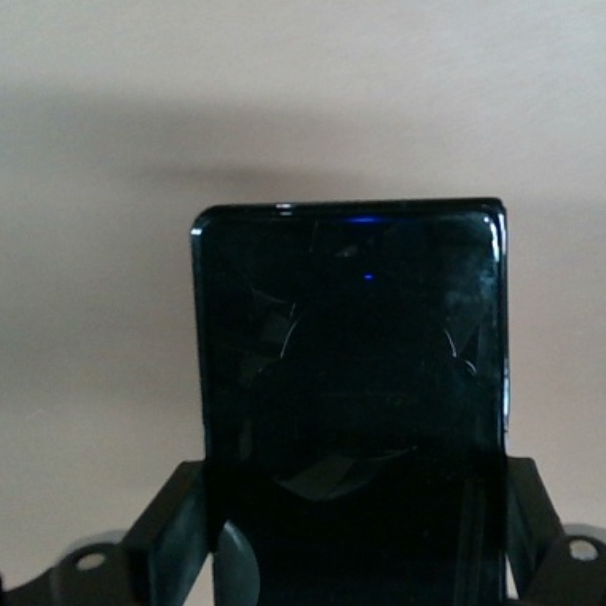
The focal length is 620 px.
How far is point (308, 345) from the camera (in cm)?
14.1
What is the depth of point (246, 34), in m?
0.269
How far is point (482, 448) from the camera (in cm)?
14.3
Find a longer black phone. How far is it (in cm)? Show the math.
Position in the image: (351, 319)
Opposite edges: (205, 416), (506, 410)
Apparent span = √((506 - 205)² + (416 - 410)²) = 301 px
Physical span ≈ 7.0 cm
Distance from the camera = focal length × physical span / apparent span = 620 × 7.0 / 301 = 14.4 cm
